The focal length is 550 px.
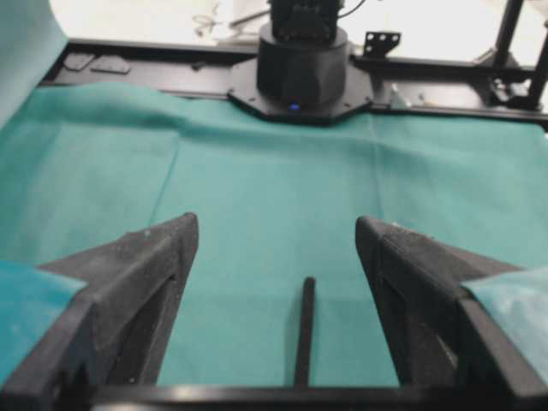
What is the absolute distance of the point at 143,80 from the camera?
847mm

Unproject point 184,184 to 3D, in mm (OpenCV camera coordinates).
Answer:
(-90, -20, 612)

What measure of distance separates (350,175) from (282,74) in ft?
0.616

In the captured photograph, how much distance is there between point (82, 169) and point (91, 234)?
4.88 inches

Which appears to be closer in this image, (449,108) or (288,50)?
(288,50)

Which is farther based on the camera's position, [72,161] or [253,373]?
[72,161]

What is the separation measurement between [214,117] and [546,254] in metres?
0.428

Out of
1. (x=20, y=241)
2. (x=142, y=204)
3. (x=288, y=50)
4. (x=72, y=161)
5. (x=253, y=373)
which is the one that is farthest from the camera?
(x=288, y=50)

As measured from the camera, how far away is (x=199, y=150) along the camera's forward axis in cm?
67.3

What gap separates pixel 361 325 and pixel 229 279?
4.82 inches

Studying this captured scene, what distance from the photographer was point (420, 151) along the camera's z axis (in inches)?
27.41

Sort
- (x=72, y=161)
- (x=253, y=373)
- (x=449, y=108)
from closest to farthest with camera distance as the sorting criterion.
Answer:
(x=253, y=373) < (x=72, y=161) < (x=449, y=108)

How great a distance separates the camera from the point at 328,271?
0.504 metres

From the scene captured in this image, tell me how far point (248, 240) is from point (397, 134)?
303 mm

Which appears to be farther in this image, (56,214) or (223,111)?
(223,111)

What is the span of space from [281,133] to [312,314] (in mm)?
314

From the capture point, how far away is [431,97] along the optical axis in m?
0.844

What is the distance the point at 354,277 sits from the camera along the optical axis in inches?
19.59

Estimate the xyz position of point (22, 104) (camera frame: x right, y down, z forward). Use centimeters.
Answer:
(-32.8, -13.2, 73.7)

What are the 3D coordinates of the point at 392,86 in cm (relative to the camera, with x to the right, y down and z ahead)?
(20.4, -18.5, 86.9)

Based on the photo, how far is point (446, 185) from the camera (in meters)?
0.635

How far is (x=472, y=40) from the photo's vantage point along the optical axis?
42.90 inches

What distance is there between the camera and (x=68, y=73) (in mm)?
855
